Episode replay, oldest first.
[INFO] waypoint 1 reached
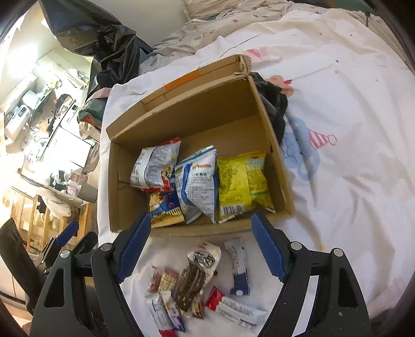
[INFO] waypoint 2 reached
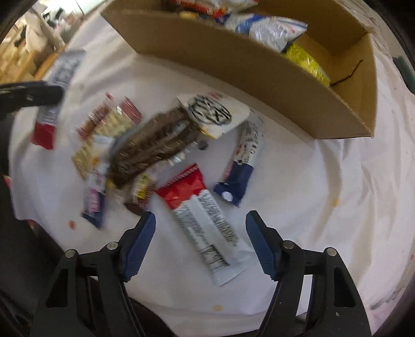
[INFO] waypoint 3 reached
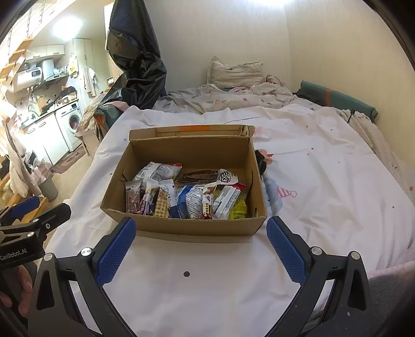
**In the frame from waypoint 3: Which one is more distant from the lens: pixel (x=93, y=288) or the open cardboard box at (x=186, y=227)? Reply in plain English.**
My answer is the open cardboard box at (x=186, y=227).

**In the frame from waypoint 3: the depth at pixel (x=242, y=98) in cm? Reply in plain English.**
88.4 centimetres or so.

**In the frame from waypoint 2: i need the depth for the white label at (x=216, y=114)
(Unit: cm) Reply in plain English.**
12.4 centimetres, roughly.

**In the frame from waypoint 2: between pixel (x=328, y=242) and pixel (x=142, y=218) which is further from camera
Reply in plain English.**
Pixel (x=328, y=242) is further.

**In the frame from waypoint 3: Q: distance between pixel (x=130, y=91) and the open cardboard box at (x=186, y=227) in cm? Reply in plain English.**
About 77.9 centimetres.

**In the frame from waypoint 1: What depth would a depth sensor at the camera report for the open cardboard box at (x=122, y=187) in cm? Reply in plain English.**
It's 28.5 centimetres away.

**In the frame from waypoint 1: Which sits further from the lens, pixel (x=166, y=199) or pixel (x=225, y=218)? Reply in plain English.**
My answer is pixel (x=166, y=199).

